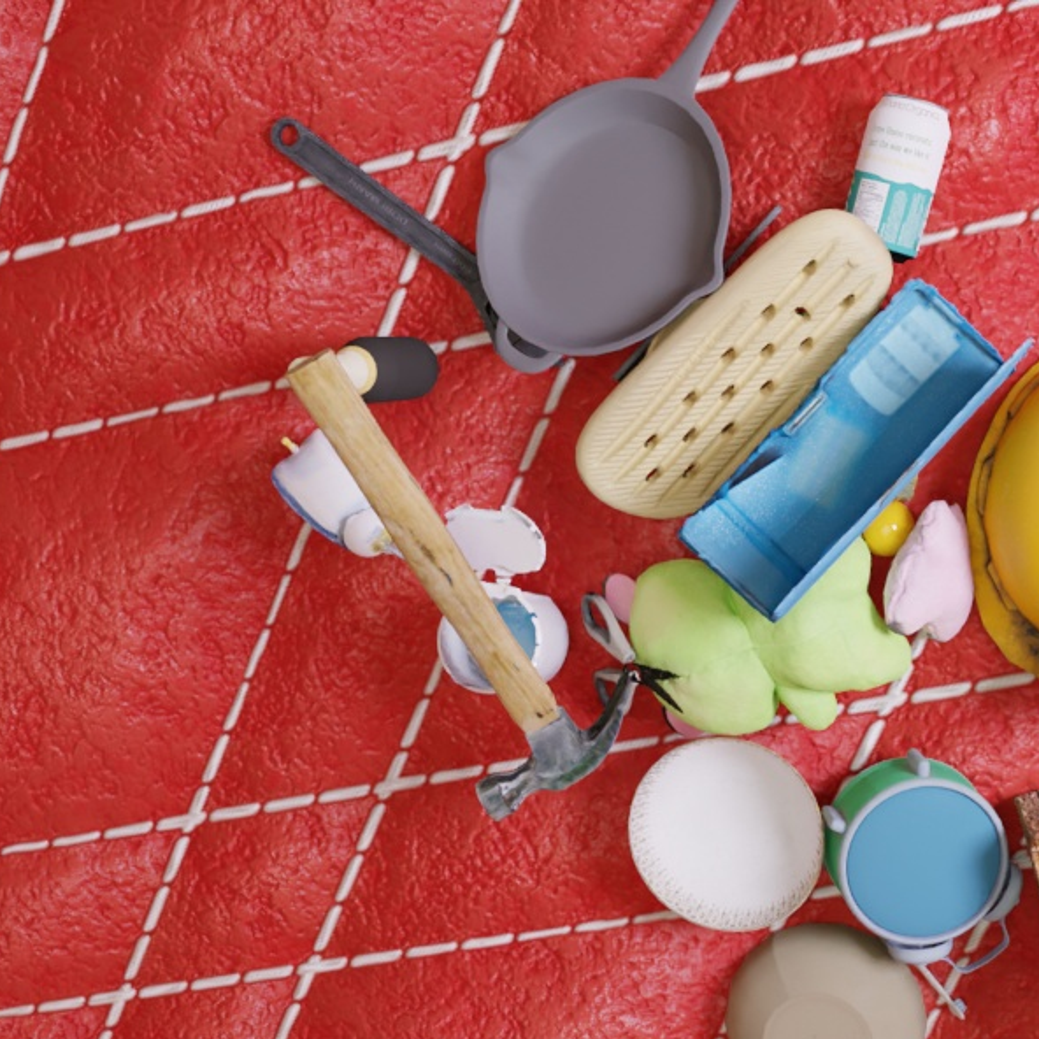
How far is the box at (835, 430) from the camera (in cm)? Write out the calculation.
Edges: (968, 321), (729, 585)
Physical span ≈ 22.1 cm
Span in pixels = √((968 − 729)² + (585 − 321)²) = 356 px
Focal length ≈ 1610 px
Distance = focal length × physical span ÷ span in pixels = 1610 × 22.1 ÷ 356 = 99.9 cm
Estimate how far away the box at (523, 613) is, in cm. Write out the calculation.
Edges: (492, 509), (492, 694)
Physical span ≈ 12.9 cm
Span in pixels = 694 − 509 = 185 px
Distance = focal length × physical span ÷ span in pixels = 1610 × 12.9 ÷ 185 = 112.3 cm
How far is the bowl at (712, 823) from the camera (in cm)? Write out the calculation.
Edges: (627, 834), (822, 834)
Physical span ≈ 14.0 cm
Span in pixels = 822 − 627 = 195 px
Distance = focal length × physical span ÷ span in pixels = 1610 × 14.0 ÷ 195 = 115.6 cm
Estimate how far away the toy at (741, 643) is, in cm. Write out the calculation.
Edges: (636, 661), (902, 636)
Physical span ≈ 18.5 cm
Span in pixels = √((902 − 636)² + (661 − 636)²) = 267 px
Distance = focal length × physical span ÷ span in pixels = 1610 × 18.5 ÷ 267 = 111.6 cm
